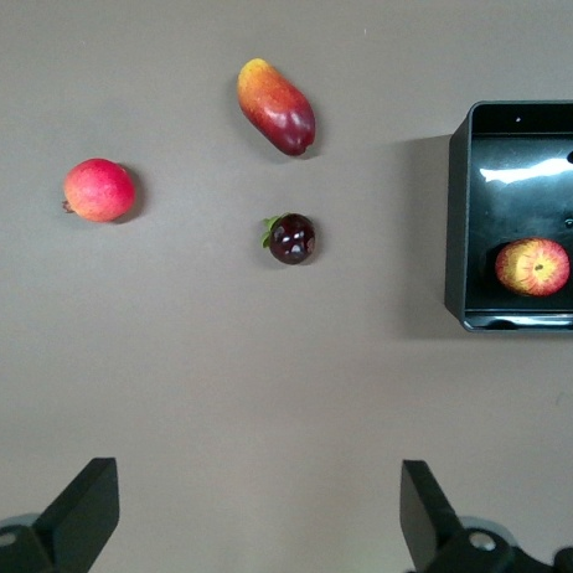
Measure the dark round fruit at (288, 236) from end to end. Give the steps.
True span ≈ 5.9 cm
Opposite edges: (288, 213), (288, 263)
Apparent span = 263 - 213 = 50 px
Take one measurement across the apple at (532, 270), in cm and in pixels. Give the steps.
True span ≈ 6.7 cm
Opposite edges: (532, 237), (532, 295)
Apparent span = 295 - 237 = 58 px
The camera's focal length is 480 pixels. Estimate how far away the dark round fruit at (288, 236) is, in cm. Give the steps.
Distance from the camera = focal length × true span / apparent span = 480 × 5.9 / 50 = 56.6 cm
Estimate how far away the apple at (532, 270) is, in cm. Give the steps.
Distance from the camera = focal length × true span / apparent span = 480 × 6.7 / 58 = 55.4 cm
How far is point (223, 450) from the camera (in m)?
0.66
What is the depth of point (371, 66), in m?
0.59
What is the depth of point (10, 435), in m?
0.68
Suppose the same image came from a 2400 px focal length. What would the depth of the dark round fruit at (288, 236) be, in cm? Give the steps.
Distance from the camera = focal length × true span / apparent span = 2400 × 5.9 / 50 = 283.2 cm
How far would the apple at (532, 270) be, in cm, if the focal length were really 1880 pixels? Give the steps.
Distance from the camera = focal length × true span / apparent span = 1880 × 6.7 / 58 = 217.2 cm
